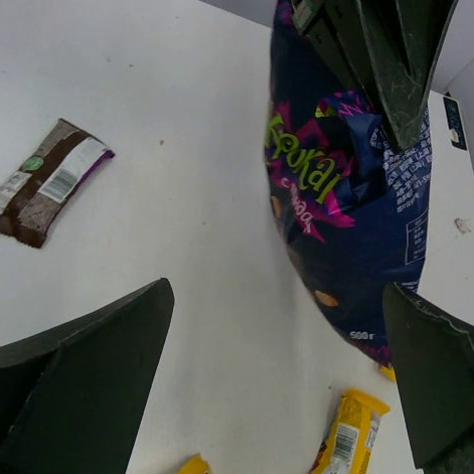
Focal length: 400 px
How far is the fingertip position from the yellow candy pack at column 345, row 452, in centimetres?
28.8 cm.
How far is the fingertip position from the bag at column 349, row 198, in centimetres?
8.0 cm.
